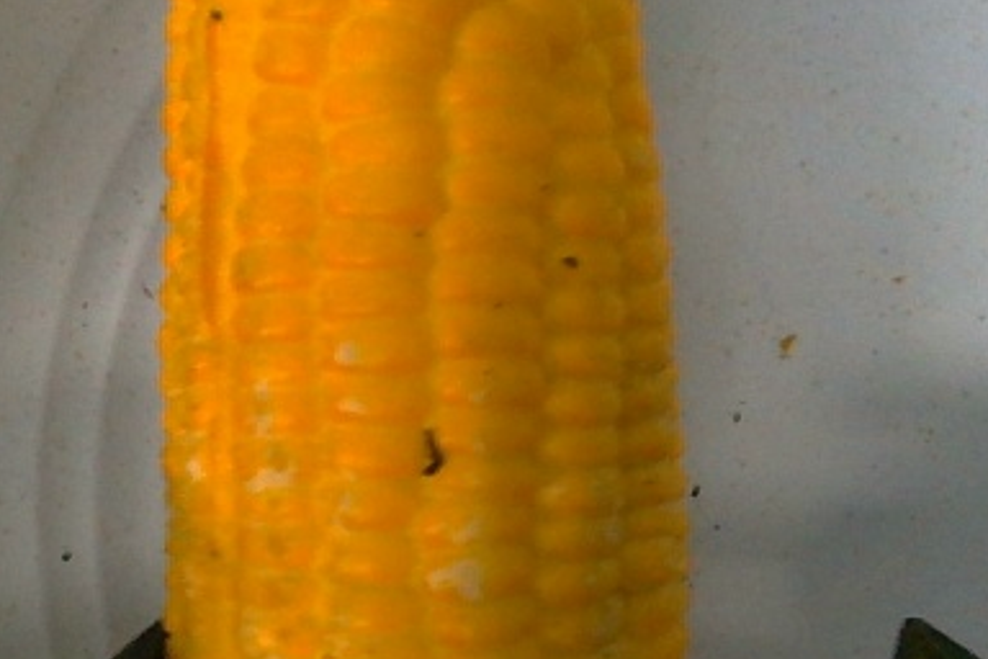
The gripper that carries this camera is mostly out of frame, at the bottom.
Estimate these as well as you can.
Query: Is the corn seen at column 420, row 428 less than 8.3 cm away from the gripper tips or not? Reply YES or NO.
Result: YES
